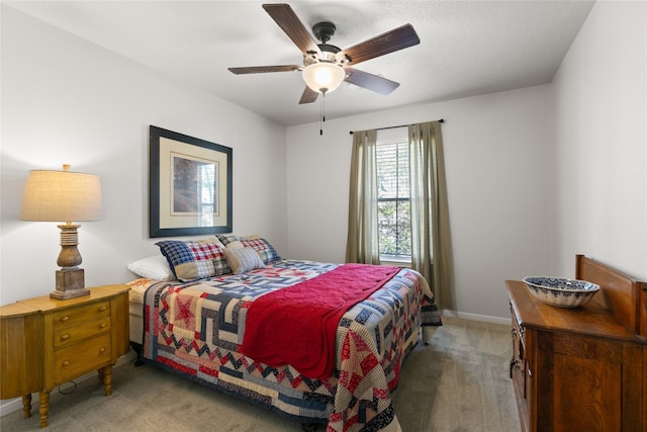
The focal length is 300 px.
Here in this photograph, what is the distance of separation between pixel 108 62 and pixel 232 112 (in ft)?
4.68

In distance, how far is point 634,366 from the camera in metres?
1.19

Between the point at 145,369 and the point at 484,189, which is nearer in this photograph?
the point at 145,369

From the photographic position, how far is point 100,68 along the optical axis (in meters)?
2.52

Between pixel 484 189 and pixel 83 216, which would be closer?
pixel 83 216

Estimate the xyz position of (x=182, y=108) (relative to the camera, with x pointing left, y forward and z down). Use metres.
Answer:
(1.53, 3.19, -1.16)

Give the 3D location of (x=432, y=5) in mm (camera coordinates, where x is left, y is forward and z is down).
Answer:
(-747, 2027, -1445)

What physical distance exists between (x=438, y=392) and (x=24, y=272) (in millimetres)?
3082

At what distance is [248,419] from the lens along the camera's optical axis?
1895mm

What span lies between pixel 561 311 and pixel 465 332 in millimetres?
1953

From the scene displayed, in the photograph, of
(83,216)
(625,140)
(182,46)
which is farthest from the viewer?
(182,46)

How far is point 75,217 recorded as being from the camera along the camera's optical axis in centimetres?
197

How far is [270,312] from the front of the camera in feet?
6.10

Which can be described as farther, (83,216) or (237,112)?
(237,112)

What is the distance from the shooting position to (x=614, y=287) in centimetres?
148

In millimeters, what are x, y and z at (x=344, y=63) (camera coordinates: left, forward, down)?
(-150, 2131, -1102)

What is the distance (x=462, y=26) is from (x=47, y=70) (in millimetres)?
3154

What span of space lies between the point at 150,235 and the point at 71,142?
0.99m

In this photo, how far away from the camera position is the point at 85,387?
88.9 inches

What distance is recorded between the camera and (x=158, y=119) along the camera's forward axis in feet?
9.71

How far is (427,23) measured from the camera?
2.22 meters

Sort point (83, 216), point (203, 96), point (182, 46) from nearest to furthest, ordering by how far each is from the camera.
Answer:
point (83, 216), point (182, 46), point (203, 96)

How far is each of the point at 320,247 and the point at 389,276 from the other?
82.0 inches
